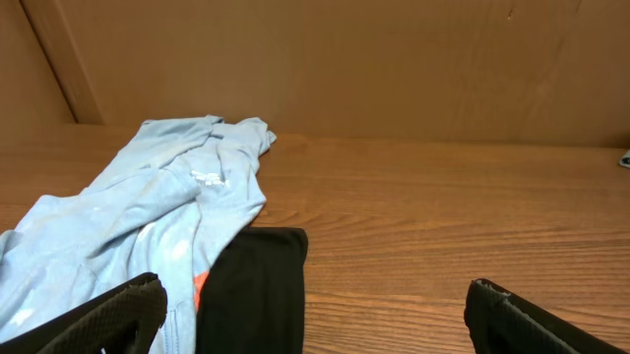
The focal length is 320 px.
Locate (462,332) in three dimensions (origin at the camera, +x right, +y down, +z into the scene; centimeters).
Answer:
(12.2, 12.9, 26.4)

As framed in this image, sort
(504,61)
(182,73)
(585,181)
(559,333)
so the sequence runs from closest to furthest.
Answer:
(559,333), (585,181), (504,61), (182,73)

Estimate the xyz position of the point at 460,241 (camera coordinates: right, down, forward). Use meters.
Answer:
(0.164, 0.073, 0.364)

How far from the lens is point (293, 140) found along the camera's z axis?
23.60 inches

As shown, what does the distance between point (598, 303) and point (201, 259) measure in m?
0.368

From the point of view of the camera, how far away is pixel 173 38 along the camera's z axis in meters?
0.536

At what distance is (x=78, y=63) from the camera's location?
0.576m

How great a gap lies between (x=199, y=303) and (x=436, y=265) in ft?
0.759

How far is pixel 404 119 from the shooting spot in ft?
1.949

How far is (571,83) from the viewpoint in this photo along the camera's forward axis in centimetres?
54.1

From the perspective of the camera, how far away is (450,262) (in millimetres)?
334

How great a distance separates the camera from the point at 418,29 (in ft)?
1.645

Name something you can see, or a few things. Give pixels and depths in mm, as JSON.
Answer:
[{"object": "blue shirt", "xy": [148, 212], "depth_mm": 315}, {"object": "brown wall", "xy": [345, 59], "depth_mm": 536}, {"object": "black cloth", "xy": [254, 289], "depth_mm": 278}]

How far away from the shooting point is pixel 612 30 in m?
0.493

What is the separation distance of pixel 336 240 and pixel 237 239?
10.8 cm

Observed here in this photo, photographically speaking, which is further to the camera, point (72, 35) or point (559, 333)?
point (72, 35)

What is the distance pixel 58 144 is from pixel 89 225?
13.10 inches

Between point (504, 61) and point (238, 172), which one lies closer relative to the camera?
point (238, 172)
